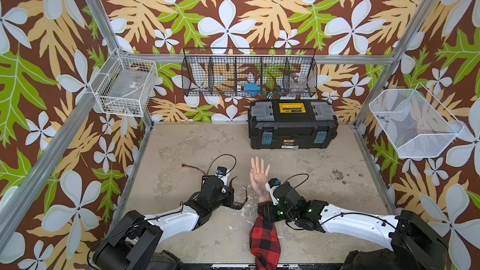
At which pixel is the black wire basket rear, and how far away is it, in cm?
(223, 73), 99.6 cm
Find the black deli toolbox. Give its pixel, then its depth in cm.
(274, 123), 98.6 cm
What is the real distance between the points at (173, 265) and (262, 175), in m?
0.443
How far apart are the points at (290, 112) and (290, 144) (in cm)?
15.7
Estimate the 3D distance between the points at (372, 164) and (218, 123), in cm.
85.0
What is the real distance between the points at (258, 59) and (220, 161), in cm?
50.1
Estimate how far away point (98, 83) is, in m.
0.792
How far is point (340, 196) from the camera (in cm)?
95.7
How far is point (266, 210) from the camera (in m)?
0.744
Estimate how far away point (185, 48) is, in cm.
92.3
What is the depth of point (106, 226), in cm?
88.7
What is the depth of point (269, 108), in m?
1.045
